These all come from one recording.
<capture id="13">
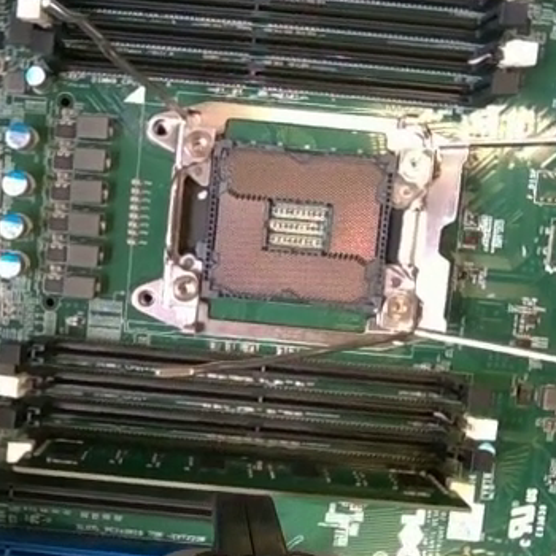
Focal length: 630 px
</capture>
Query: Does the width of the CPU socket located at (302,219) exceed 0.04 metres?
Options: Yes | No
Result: Yes
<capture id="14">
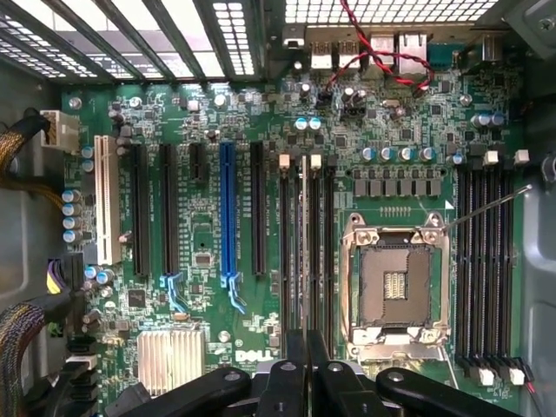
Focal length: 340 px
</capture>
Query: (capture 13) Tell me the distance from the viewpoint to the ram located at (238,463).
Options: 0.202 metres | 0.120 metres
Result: 0.202 metres
